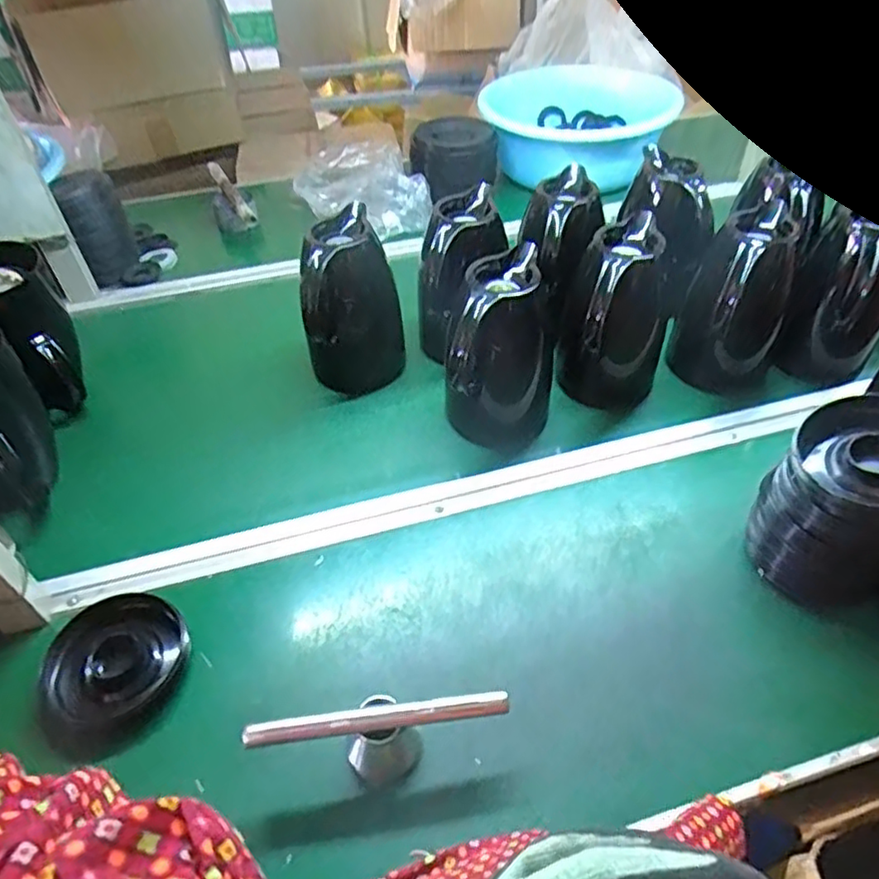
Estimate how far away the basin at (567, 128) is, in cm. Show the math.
Endpoints: (476, 100), (681, 112)
Physical size ≈ 40.9 cm
Size in the image = √((681 − 476)² + (112 − 100)²) = 205 px
Focal length ≈ 640 px
Distance = focal length × physical size / size in the image = 640 × 40.9 / 205 = 127.7 cm
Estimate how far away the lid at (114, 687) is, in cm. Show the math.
Endpoints: (106, 598), (105, 757)
Physical size ≈ 14.2 cm
Size in the image = √((106 − 105)² + (757 − 598)²) = 159 px
Distance = focal length × physical size / size in the image = 640 × 14.2 / 159 = 57.2 cm
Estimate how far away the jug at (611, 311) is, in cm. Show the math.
Endpoints: (639, 210), (594, 409)
Physical size ≈ 24.4 cm
Size in the image = √((639 − 594)² + (409 − 210)²) = 204 px
Distance = focal length × physical size / size in the image = 640 × 24.4 / 204 = 76.5 cm
